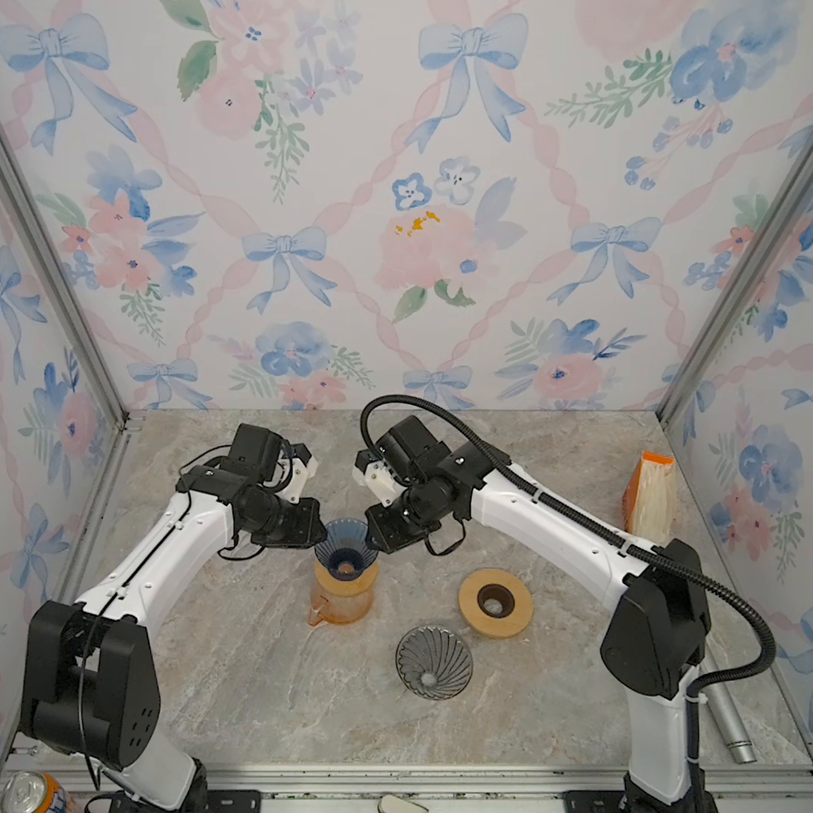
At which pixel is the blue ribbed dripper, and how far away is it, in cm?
(345, 554), 89.8 cm
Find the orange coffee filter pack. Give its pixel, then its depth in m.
(650, 489), 0.980 m
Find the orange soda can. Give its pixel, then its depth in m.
(35, 805), 0.668 m
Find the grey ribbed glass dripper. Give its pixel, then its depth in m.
(433, 662), 0.857 m
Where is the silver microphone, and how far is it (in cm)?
(743, 752), 79.5 cm
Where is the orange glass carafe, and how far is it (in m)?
(335, 603), 0.938 m
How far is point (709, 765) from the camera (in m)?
0.806
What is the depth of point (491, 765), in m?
0.807
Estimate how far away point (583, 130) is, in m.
0.846
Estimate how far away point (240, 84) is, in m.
0.797
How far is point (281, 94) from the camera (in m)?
0.810
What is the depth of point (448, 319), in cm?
109.1
